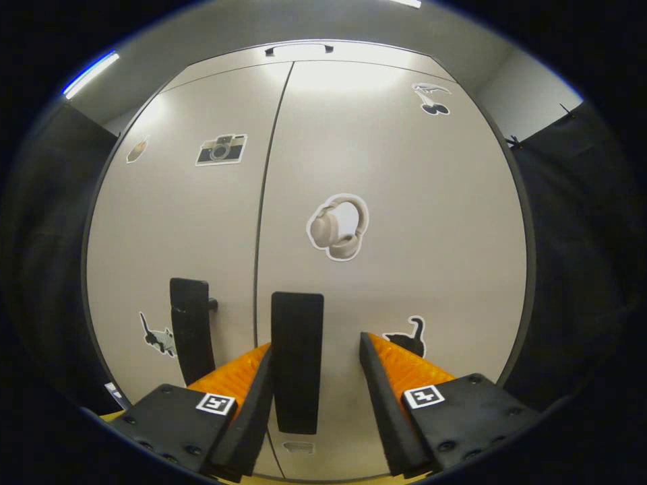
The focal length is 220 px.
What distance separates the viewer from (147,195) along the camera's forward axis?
0.560 ft

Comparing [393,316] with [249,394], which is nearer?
[249,394]

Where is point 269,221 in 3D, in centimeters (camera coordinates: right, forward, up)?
(-4.2, 16.5, 1.8)

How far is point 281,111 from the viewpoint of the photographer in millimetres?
189

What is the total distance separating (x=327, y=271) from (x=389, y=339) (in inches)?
3.10

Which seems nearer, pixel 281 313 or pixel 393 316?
pixel 281 313

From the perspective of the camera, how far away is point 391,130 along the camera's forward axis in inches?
7.08

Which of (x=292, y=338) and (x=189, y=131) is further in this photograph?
(x=189, y=131)

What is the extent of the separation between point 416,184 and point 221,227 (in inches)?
6.67

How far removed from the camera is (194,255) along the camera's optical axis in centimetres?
16.1

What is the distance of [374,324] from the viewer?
149 mm

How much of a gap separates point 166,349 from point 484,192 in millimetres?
358

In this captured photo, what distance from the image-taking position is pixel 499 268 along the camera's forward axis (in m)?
0.149

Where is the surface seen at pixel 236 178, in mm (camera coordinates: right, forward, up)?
(-77, 174, 66)

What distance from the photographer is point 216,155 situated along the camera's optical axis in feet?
0.587

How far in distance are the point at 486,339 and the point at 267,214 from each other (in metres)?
0.236

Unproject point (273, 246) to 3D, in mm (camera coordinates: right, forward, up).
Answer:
(-38, 162, -4)

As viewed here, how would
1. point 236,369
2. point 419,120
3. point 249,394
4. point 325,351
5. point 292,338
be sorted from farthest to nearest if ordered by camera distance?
point 419,120, point 325,351, point 292,338, point 236,369, point 249,394

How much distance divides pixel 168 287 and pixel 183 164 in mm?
141

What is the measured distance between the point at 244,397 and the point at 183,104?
1.212 ft

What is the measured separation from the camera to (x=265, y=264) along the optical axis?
15.9cm

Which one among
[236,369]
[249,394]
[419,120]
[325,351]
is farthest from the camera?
[419,120]

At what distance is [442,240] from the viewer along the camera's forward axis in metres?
0.157
